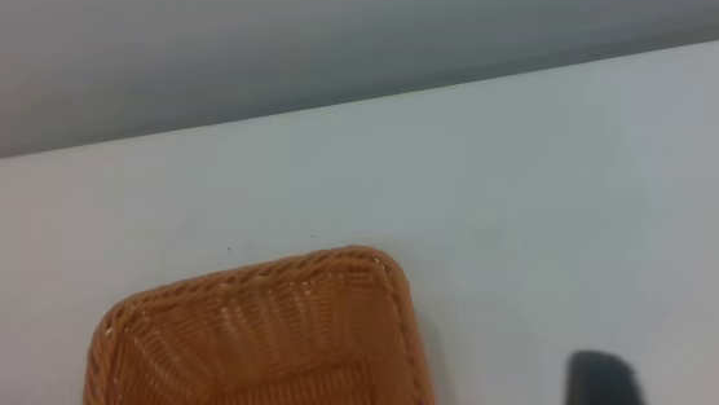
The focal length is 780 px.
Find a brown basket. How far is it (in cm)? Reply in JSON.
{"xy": [268, 378], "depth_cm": 54.6}
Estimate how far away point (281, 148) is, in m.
0.688
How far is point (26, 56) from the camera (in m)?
0.719
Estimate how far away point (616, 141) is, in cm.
63.6
